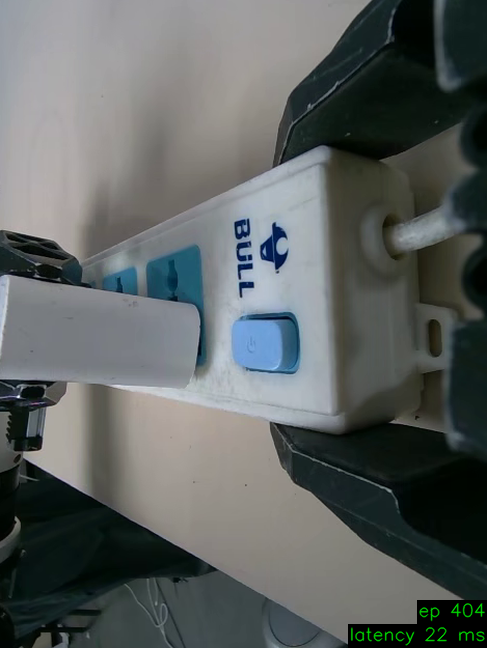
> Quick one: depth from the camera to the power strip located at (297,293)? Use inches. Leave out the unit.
3.2
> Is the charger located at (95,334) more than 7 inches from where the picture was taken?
No.
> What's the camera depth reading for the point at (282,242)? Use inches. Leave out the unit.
3.2
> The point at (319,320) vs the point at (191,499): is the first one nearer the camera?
Yes.
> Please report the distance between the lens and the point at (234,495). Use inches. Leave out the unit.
5.9
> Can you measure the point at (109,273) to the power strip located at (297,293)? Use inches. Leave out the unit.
3.6
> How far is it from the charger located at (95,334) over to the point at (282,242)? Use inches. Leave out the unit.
1.7
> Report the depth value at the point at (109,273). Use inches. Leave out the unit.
5.9
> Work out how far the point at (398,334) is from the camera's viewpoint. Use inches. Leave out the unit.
3.1
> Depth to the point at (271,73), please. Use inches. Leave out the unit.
5.2
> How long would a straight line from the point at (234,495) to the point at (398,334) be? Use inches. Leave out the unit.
3.9
